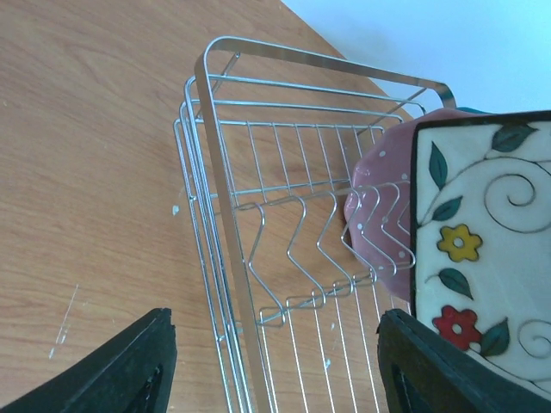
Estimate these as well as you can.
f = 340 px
How far across, left or right, is the square plate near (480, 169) from the jaws in centimeters? Leave out the unit. Use signs: + is right.
=> +15.4
Quick sanity check: is the dish rack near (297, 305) closer than 40 cm to the end effector tips?
=> Yes
Please estimate how far the square plate lies ahead of the gripper tips along its pointing axis. Measure in centimeters. Leave out the unit.
=> 17.1
